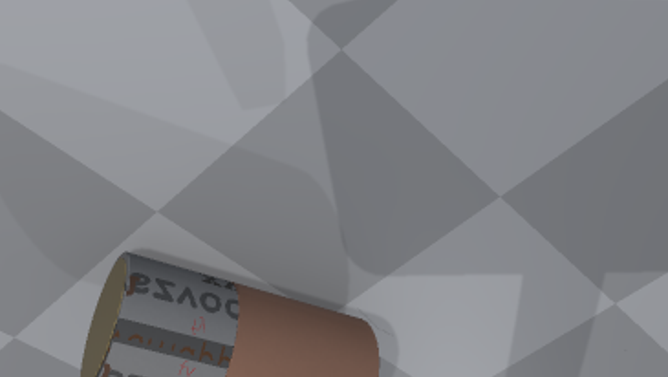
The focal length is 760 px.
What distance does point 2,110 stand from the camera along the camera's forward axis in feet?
0.388

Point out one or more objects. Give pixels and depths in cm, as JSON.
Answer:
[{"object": "battery", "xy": [229, 355], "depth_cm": 12.9}]

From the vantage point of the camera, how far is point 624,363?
182 millimetres

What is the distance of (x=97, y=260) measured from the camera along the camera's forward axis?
0.462ft

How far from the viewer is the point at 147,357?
0.123m

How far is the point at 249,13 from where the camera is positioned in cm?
11.4
